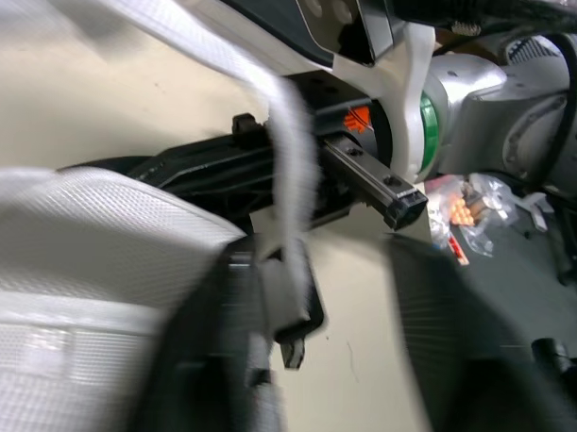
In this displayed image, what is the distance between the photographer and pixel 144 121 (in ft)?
0.67

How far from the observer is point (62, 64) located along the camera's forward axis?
0.21m

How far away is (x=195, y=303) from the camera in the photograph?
6.8 centimetres

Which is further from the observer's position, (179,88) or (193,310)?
(179,88)

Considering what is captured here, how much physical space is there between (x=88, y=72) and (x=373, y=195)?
183 millimetres

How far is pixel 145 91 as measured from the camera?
0.716 ft

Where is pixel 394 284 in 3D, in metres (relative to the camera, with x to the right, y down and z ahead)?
(0.026, 0.017, 0.091)

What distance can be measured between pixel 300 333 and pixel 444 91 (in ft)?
0.41

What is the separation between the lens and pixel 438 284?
0.07 m

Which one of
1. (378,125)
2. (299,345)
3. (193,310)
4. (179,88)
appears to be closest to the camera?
(193,310)

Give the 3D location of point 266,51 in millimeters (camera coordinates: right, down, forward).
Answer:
(-16, -122, 274)

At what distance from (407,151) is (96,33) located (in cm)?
20.4

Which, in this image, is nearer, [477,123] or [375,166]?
[375,166]

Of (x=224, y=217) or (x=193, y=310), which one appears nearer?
(x=193, y=310)

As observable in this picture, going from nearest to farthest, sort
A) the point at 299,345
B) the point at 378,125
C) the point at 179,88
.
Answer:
the point at 299,345 → the point at 378,125 → the point at 179,88

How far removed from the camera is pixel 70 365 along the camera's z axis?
74mm

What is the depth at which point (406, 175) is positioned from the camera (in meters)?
0.16

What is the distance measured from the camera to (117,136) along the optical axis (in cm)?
19.2

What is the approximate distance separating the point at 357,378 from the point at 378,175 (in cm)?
10.3

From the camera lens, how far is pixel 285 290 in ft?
0.33

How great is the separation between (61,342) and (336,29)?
12.3 cm

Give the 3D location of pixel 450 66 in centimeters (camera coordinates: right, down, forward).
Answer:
(7.5, -6.9, 17.1)

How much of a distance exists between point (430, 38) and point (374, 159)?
0.05 metres
